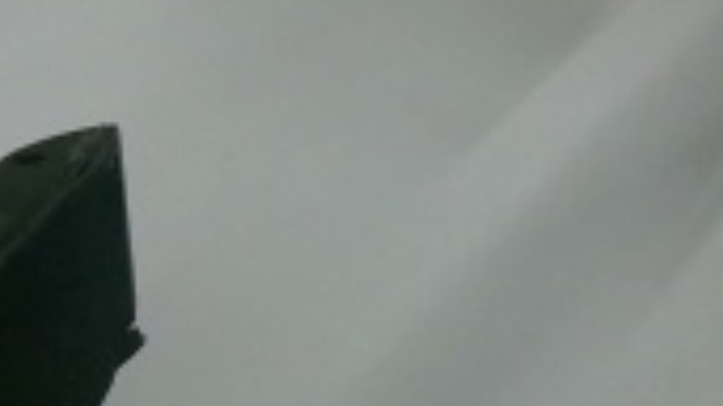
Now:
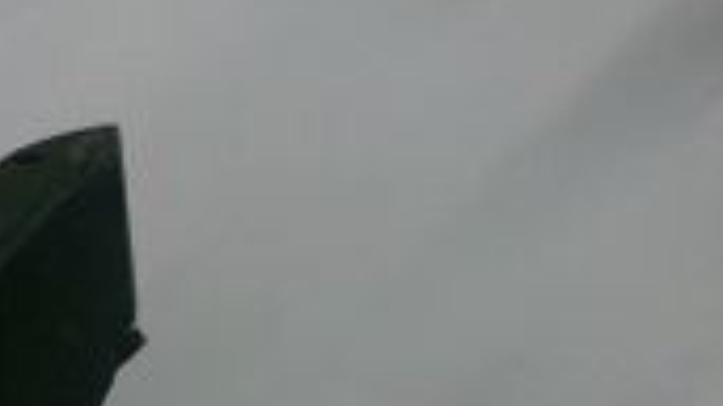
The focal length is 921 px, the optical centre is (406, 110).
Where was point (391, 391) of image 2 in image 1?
[379, 398]
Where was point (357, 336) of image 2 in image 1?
[346, 344]
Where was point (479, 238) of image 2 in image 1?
[468, 248]
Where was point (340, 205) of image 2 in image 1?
[330, 214]
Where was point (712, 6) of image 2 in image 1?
[699, 17]
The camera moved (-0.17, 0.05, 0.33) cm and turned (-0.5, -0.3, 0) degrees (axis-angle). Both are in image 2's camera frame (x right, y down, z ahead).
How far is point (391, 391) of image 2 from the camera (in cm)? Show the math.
Match in image 1: (379, 398)
Lens distortion: small
Without the rotation = (379, 398) rotated by (0.5, 0.3, 0) degrees = (384, 389)
Shift in x = 384 − 391 = -7 px, too small to triangulate
Depth by eye ≈ 21.1 cm
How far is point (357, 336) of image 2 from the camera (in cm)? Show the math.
Match in image 1: (346, 344)
Lens distortion: small
Without the rotation = (346, 344) rotated by (0.5, 0.3, 0) degrees = (351, 335)
Shift in x = 351 − 357 = -6 px, too small to triangulate
Depth by eye ≈ 22.2 cm
